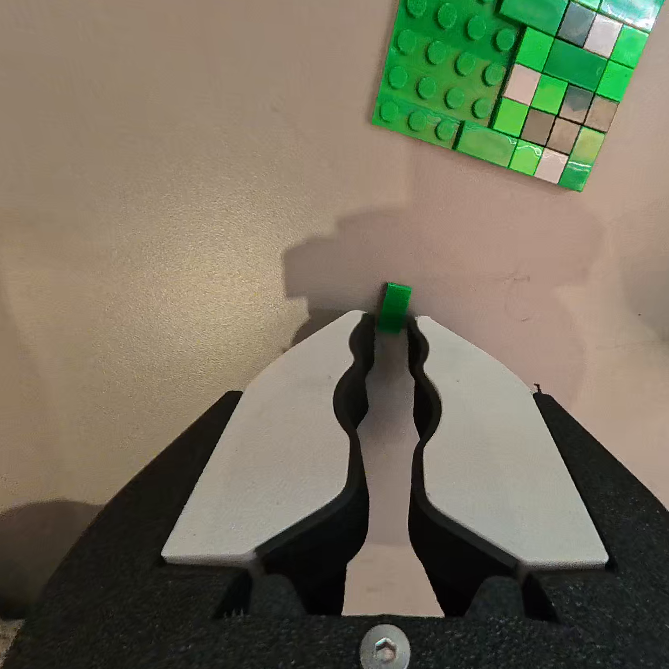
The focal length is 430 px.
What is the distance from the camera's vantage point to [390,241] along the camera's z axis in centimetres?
13.5

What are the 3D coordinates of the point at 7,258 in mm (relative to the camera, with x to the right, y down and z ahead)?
(-92, -21, 141)

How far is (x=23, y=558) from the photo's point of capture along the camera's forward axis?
18.6 cm

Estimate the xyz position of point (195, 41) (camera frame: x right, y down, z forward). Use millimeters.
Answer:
(-33, -73, 118)

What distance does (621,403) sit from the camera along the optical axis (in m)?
0.15

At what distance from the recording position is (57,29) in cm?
11.9

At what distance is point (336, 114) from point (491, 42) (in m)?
0.04

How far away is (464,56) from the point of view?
111mm

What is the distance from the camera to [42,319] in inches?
5.82

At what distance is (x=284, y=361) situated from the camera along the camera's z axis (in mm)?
106

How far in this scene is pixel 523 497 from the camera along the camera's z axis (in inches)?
2.64

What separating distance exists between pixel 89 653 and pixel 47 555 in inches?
6.38

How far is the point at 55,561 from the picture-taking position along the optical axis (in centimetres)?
18.7

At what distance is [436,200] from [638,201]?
6.5cm

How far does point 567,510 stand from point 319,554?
0.04 metres

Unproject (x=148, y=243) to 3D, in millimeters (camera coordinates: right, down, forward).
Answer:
(-53, -26, 138)

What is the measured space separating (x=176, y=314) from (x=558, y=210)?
0.12 meters

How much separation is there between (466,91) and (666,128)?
63 mm
